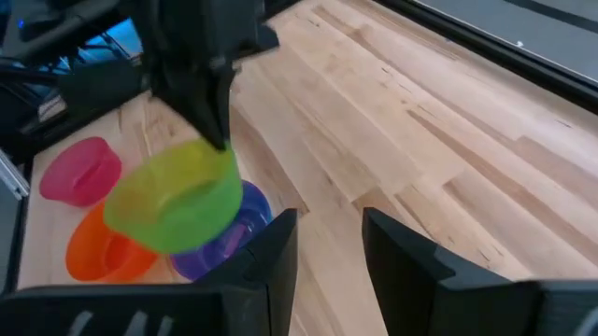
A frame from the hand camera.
Question: Has pixel (569, 145) got more than 0.6 metres of space between it and the camera?
1: Yes
2: No
Answer: 2

Question: How far is pixel (403, 250) located from pixel (383, 75)?
1: 1.101 metres
2: 0.431 metres
3: 0.689 metres
Answer: 2

Question: From where this photo was taken, how far away is pixel (111, 97)?
1: 0.117 metres
2: 0.199 metres
Answer: 2

Question: How far away from the viewer does pixel (169, 197) sit?
1: 0.289 metres
2: 0.189 metres
Answer: 1

